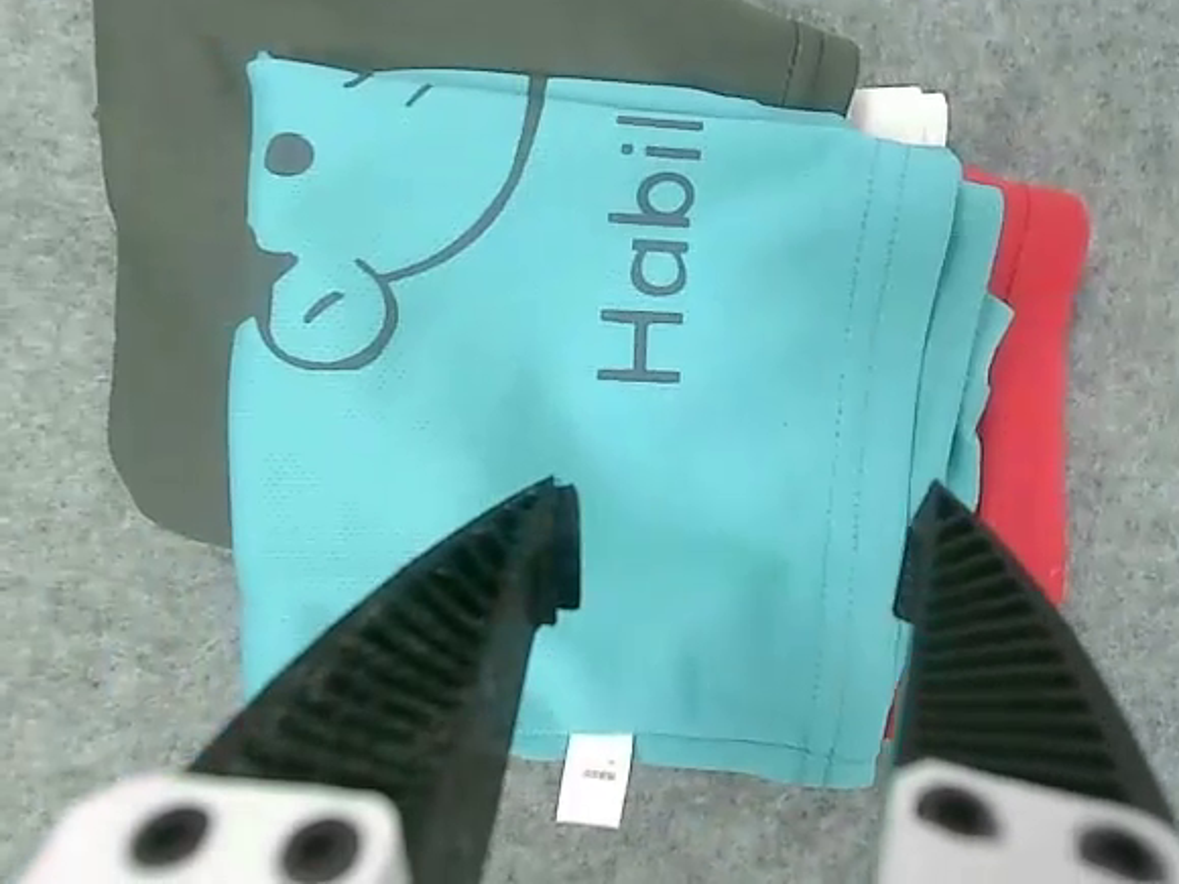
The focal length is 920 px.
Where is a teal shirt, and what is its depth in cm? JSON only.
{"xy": [661, 299], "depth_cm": 20.4}
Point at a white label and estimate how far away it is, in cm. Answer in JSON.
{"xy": [598, 761], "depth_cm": 20.6}
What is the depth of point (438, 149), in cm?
19.9
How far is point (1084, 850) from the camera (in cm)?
7.3
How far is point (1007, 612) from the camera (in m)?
0.10
